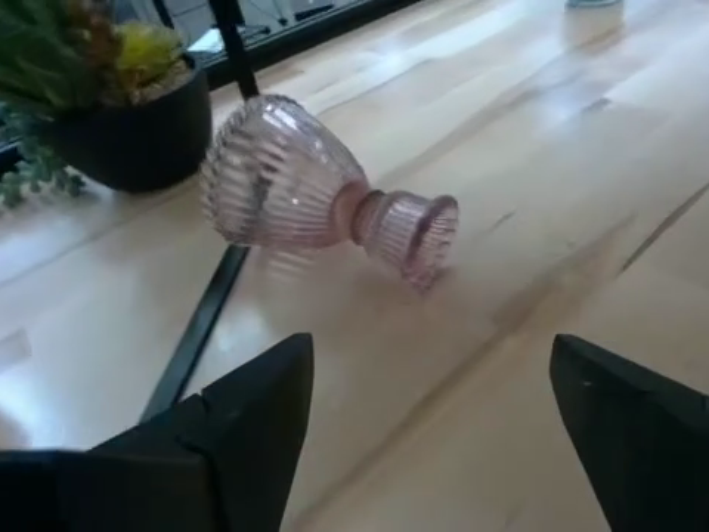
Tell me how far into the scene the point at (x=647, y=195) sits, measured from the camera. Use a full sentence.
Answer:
In this image, the depth of the point at (x=647, y=195) is roughly 20.3 cm.
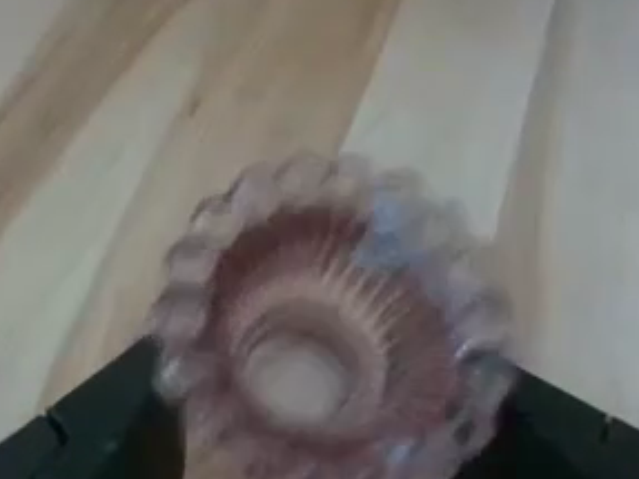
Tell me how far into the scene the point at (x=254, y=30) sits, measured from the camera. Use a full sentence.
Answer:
In this image, the depth of the point at (x=254, y=30) is roughly 19.9 cm.
